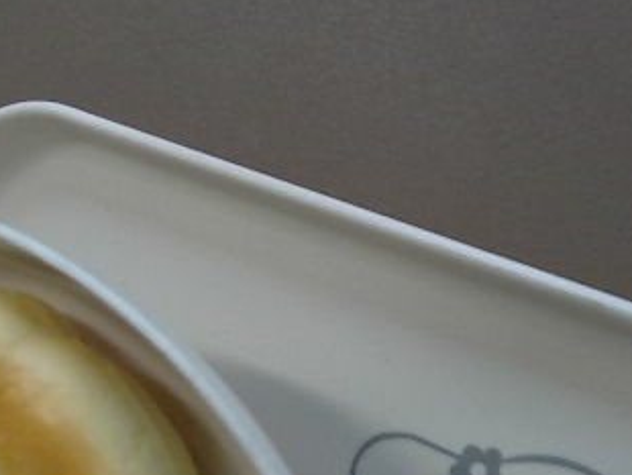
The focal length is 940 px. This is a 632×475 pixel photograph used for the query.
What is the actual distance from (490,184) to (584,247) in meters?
0.022

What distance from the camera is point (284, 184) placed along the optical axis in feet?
0.649

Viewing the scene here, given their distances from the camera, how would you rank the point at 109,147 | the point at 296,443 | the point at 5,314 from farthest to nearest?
the point at 109,147, the point at 296,443, the point at 5,314

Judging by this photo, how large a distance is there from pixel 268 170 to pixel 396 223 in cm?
3.3

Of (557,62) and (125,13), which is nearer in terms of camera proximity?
(557,62)

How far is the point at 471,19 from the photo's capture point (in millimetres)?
189

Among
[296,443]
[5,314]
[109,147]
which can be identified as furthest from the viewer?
[109,147]

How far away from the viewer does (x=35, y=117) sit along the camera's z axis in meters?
0.225

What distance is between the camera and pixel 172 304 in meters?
0.210

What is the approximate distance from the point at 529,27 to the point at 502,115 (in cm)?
1.7

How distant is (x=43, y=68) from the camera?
0.759 feet

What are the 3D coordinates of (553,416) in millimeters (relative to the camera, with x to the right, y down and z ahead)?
(44, 33, 174)

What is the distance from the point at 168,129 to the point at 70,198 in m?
0.031

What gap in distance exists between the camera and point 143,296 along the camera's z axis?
0.700 ft

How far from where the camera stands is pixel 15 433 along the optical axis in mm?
159

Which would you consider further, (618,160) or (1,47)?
(1,47)

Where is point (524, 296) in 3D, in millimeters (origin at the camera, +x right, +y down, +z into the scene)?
(39, 11, 176)

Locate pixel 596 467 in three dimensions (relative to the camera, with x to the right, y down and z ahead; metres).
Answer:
(0.051, 0.042, 0.170)

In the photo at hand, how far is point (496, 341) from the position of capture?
180mm

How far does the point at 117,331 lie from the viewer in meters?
0.173

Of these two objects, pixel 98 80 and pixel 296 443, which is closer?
pixel 296 443

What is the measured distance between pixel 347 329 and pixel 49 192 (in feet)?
0.273

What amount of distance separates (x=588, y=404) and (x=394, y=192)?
5.6cm
